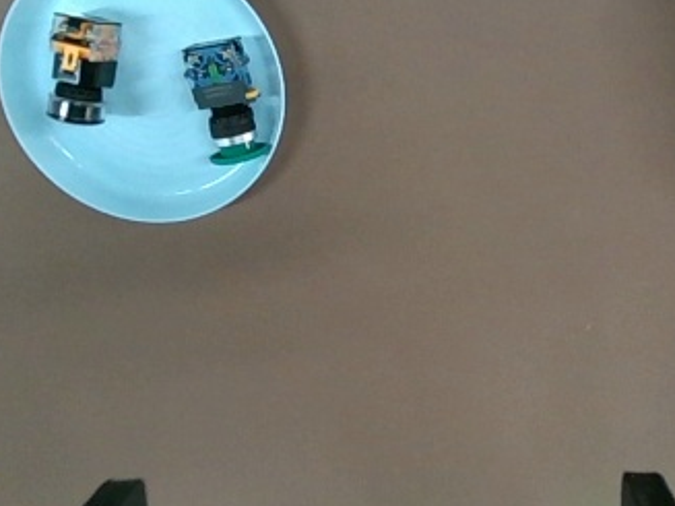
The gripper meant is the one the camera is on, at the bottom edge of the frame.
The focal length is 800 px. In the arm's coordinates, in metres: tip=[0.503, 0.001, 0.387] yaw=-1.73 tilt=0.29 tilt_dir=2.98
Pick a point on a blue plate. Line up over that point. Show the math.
Blue plate: pixel (162, 149)
Spot straight below the gripper: (422, 64)
Offset right in the image ~ -0.180 m
Offset up in the image ~ -0.054 m
Image right, in the arm's axes = (cos(yaw), sin(yaw)) = (cos(-1.73), sin(-1.73)) = (-0.159, -0.987)
Image up, in the arm's axes = (-sin(yaw), cos(yaw)) = (0.987, -0.159)
Move = offset right * image right + offset up * image up = -0.180 * (-0.159, -0.987) + (-0.054) * (0.987, -0.159) = (-0.025, 0.186) m
New position = tip + move = (0.503, 0.001) + (-0.025, 0.186) = (0.478, 0.187) m
Length of the move = sqrt((-0.025)**2 + 0.186**2) = 0.188 m
Lined up before moving (within 0.02 m)? 0.188 >= 0.02, so no
